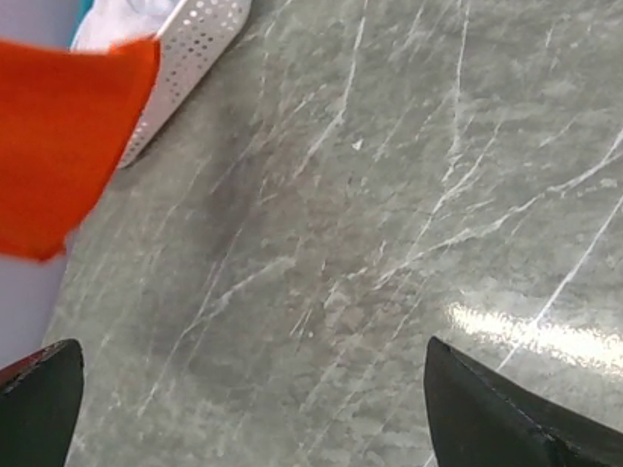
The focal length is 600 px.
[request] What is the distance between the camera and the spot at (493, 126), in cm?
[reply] It's roughly 41.2 centimetres from the lens.
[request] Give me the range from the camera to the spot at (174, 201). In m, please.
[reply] 0.675 metres.
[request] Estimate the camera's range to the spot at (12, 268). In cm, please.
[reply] About 82.9 centimetres from the camera.
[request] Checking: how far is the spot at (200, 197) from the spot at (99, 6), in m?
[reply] Looks like 0.298 metres.
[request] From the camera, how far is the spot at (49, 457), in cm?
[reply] The camera is 11.9 centimetres from the spot at (49, 457).
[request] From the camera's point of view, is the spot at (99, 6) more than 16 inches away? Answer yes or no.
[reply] yes
